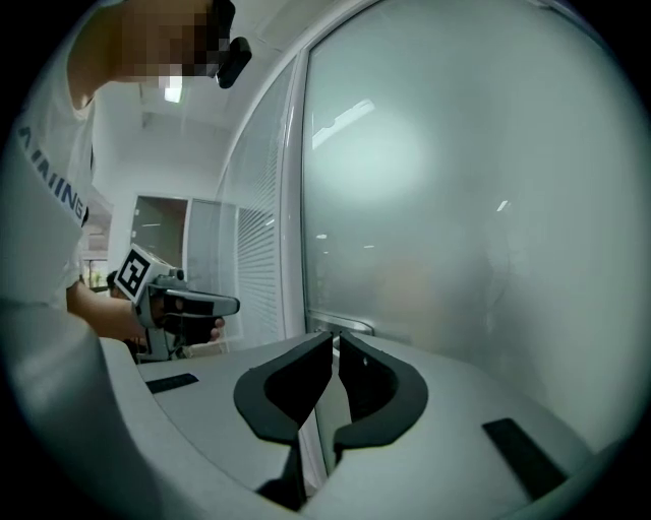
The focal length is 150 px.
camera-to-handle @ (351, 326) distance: 25.9 cm
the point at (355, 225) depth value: 27.2 cm
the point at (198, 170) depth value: 173.4 cm
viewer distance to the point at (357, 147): 26.8 cm
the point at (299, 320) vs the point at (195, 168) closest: the point at (299, 320)
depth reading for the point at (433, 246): 18.1 cm
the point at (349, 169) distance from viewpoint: 28.2 cm
